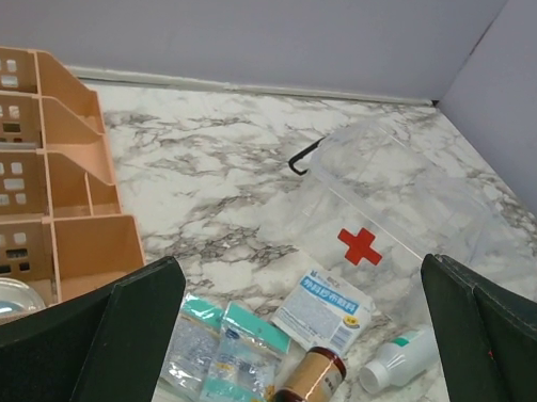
In a Ken Burns effect going from the amber bottle near x=301, y=401 to the white bottle near x=406, y=356, does the view drift left or right?
right
From the camera's view, is it untrue that the white bottle near x=406, y=356 is not to the right of the amber bottle near x=301, y=401?
yes
If this photo were turned upside down, which would then appear higher in it: the red cross or the amber bottle near x=301, y=401?
the amber bottle
